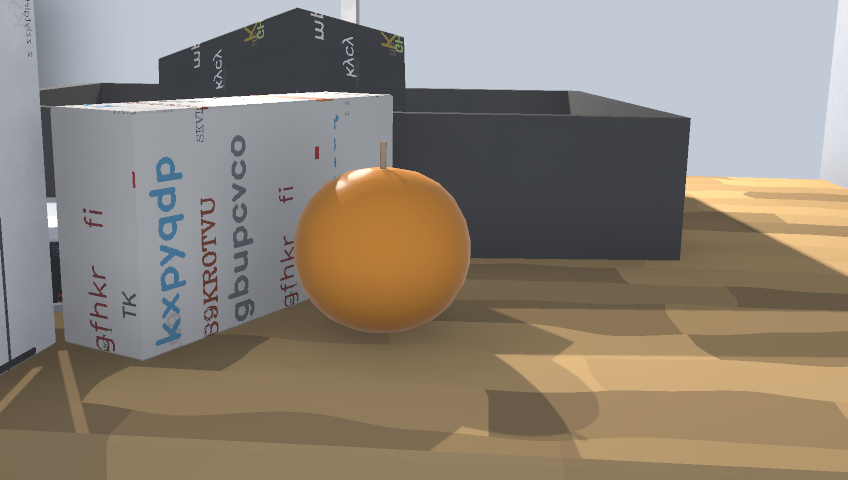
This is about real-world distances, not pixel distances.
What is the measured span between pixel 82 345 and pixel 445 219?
0.455 ft

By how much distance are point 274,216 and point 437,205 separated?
0.244ft

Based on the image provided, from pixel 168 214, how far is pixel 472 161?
194 mm

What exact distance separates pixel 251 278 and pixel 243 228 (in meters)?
0.021

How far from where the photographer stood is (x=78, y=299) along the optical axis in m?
0.329

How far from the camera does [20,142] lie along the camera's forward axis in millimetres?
307

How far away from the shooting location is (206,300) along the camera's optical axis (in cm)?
34.2

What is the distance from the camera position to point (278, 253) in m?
0.376

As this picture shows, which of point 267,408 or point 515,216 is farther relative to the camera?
point 515,216

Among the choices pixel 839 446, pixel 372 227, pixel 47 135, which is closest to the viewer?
pixel 839 446

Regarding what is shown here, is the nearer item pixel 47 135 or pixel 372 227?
pixel 372 227

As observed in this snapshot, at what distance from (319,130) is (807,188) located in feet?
1.693

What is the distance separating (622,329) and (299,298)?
0.135 m

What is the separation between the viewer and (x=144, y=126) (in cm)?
30.6

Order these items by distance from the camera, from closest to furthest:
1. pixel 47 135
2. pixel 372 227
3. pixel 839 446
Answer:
pixel 839 446
pixel 372 227
pixel 47 135

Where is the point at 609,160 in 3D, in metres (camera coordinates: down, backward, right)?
(-0.041, -0.476, 0.096)

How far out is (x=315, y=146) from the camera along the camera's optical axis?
390mm

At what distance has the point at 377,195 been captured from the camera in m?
0.329

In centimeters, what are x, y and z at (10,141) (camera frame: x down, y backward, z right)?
(-3.2, -30.1, -13.5)

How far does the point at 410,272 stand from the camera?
0.326 metres

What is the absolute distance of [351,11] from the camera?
3164 millimetres

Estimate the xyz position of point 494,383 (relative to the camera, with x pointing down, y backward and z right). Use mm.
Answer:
(47, -304, 23)
